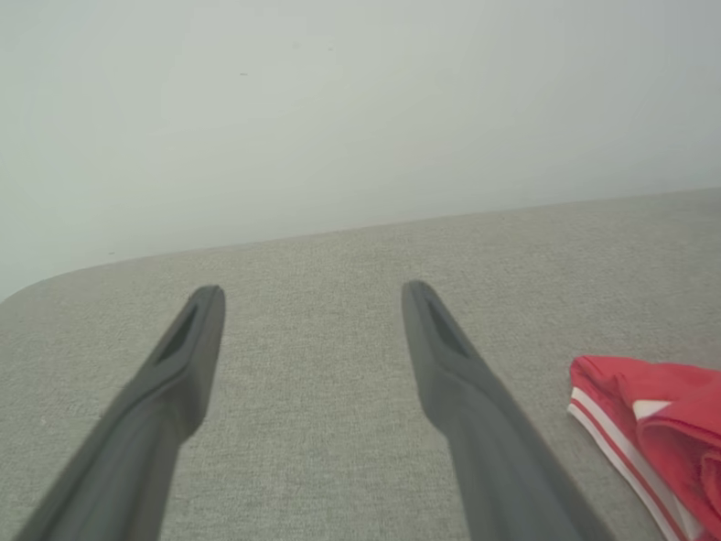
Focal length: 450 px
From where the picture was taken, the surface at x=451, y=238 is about 435mm away.
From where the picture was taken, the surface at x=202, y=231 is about 687mm away.
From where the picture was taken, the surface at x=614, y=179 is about 666mm away.
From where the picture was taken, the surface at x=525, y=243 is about 405mm away.
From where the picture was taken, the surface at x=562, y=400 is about 249mm away.
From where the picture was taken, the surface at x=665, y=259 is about 354mm away.
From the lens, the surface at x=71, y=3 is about 528mm away.
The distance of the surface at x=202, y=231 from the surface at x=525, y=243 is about 486mm.
